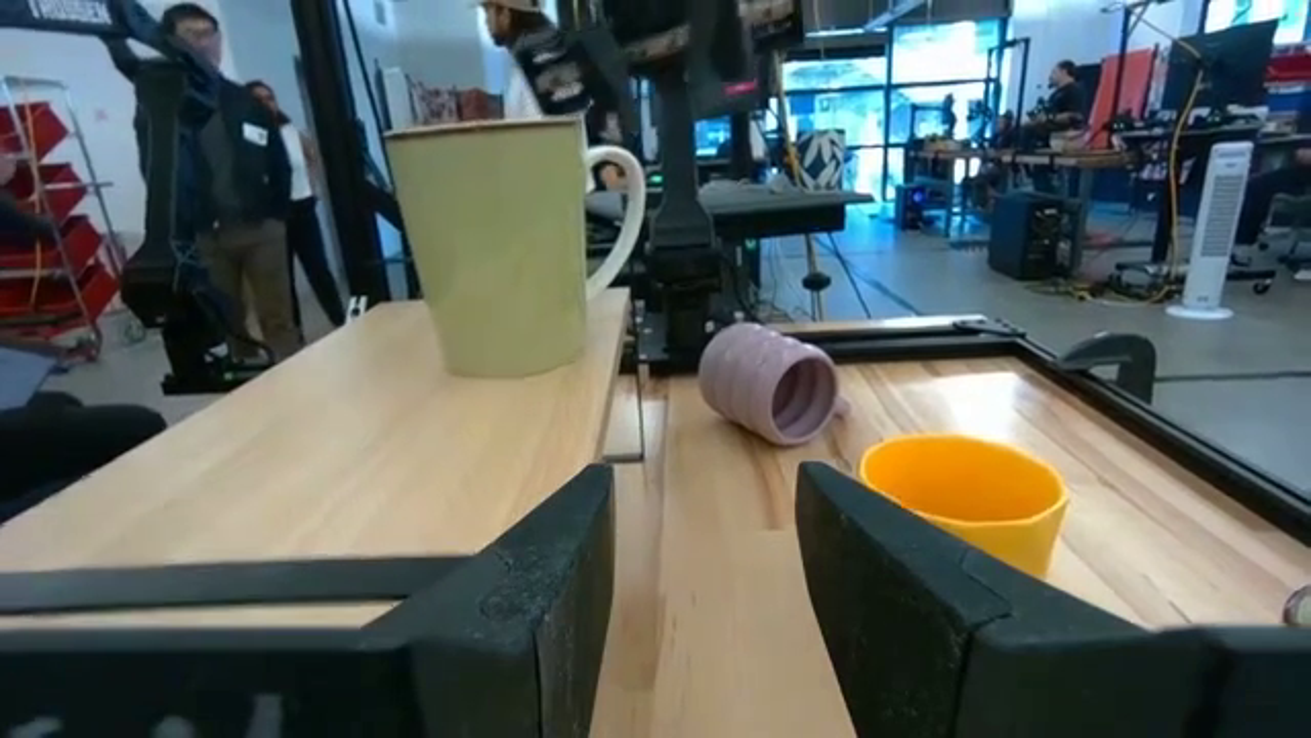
**How wide must the gripper open to fit around the lavender mug at (767, 378)? (in centimetres) Round it.**
9 cm

**Quick question, how long is the lavender mug at (767, 378)? (in centimetres) Round it.**
13 cm

**Tell me the distance from the viewpoint to the lavender mug at (767, 378). (in centimetres) Round it.**
54 cm

**Compute the depth of the handle at (611, 154) in camera coordinates. (in centimetres) Round it.**
34 cm

